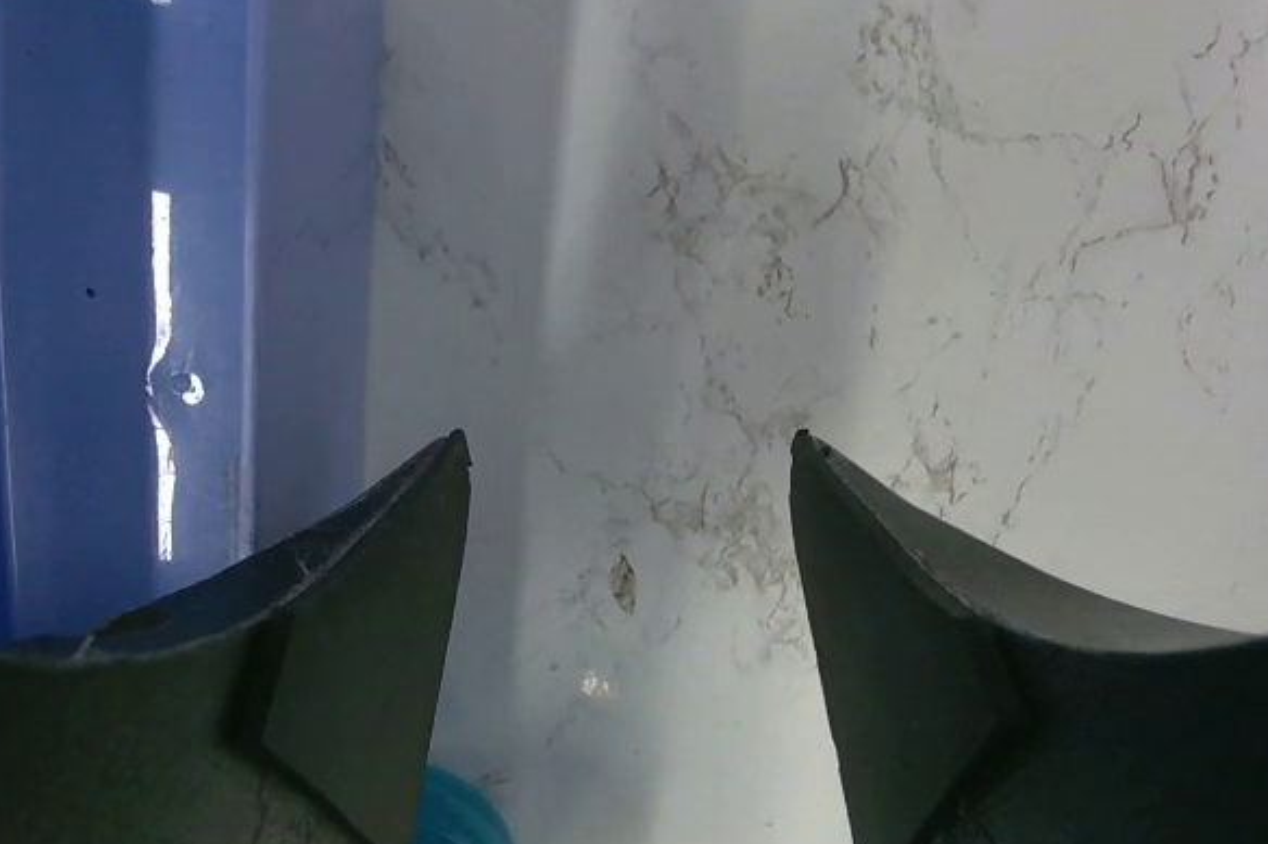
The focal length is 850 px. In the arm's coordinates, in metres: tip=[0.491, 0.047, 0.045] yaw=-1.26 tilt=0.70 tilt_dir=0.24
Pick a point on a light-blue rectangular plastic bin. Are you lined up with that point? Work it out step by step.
Light-blue rectangular plastic bin: pixel (168, 14)
Spot straight below the gripper: (620, 416)
Gap right in the image ≈ -0.083 m
Gap up in the image ≈ 0.079 m
Image right, in the arm's axes = (cos(yaw), sin(yaw)) = (cos(-1.26), sin(-1.26)) = (0.306, -0.952)
Image up, in the arm's axes = (-sin(yaw), cos(yaw)) = (0.952, 0.306)
Move = gap right × image right + gap up × image up = -0.083 × (0.306, -0.952) + 0.079 × (0.952, 0.306) = (0.050, 0.103) m
Target = tip + move = (0.491, 0.047) + (0.050, 0.103) = (0.541, 0.150) m
Distance to move = √(0.050² + 0.103²) = 0.114 m
Lined up (within 0.02 m)? 0.114 ≥ 0.02, so no
